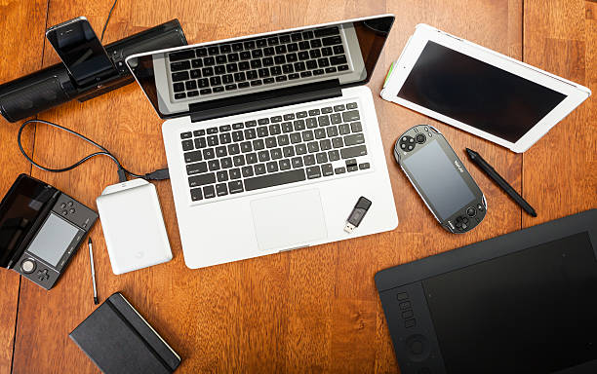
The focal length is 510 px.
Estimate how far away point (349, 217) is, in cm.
71.9
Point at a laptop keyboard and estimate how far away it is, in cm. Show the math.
Location: (274, 151)
Edges: (186, 167), (362, 133)
Size in pixels = sqrt((362 - 186)^2 + (167 - 133)^2) = 179 px
Real size ≈ 25.6 cm
Distance from the camera = focal length * real size / size in pixels = 510 * 25.6 / 179 = 72.9 cm
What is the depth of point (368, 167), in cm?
72.5
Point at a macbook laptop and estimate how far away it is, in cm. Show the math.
Location: (270, 137)
Edges: (177, 211), (393, 18)
Size in pixels = sqrt((393 - 177)^2 + (211 - 18)^2) = 290 px
Real size ≈ 41.4 cm
Distance from the camera = focal length * real size / size in pixels = 510 * 41.4 / 290 = 72.8 cm
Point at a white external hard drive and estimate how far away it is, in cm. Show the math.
Location: (133, 226)
Edges: (123, 182), (141, 268)
Size in pixels = sqrt((141 - 123)^2 + (268 - 182)^2) = 88 px
Real size ≈ 12.3 cm
Distance from the camera = focal length * real size / size in pixels = 510 * 12.3 / 88 = 71.3 cm
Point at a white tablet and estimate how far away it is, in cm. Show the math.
Location: (479, 89)
Edges: (393, 63), (567, 114)
Size in pixels = sqrt((567 - 393)^2 + (114 - 63)^2) = 181 px
Real size ≈ 24.4 cm
Distance from the camera = focal length * real size / size in pixels = 510 * 24.4 / 181 = 68.8 cm
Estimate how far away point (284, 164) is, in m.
0.724
